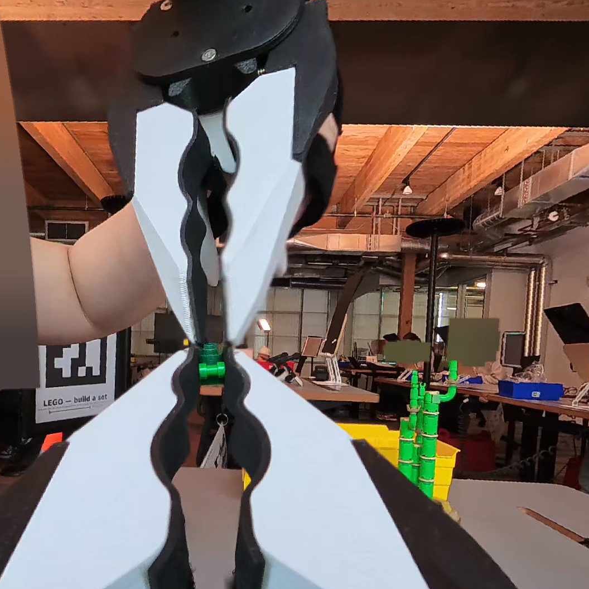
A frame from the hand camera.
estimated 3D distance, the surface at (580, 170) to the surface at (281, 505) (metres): 5.46
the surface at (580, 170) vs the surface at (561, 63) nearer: surface at (561, 63)
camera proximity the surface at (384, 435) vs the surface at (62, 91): surface at (384, 435)
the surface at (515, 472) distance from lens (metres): 3.45
